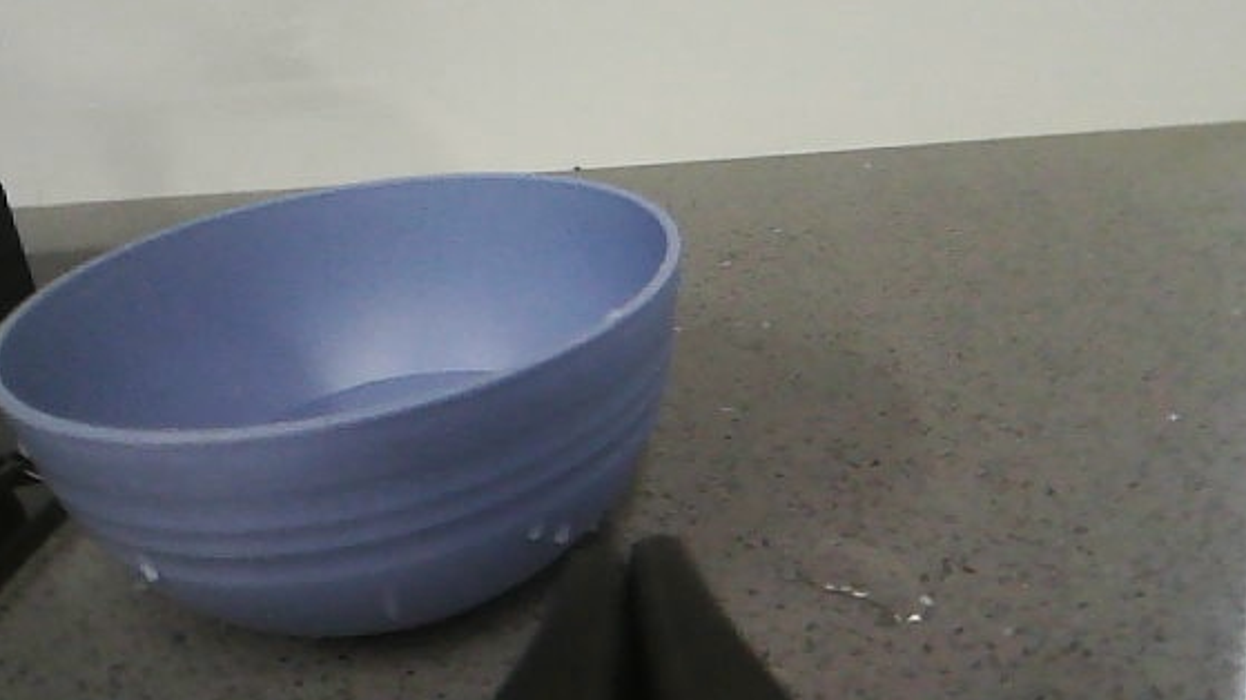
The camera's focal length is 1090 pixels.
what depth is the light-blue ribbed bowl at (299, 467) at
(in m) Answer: 0.180 m
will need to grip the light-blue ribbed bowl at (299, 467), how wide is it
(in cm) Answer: 11.9 cm
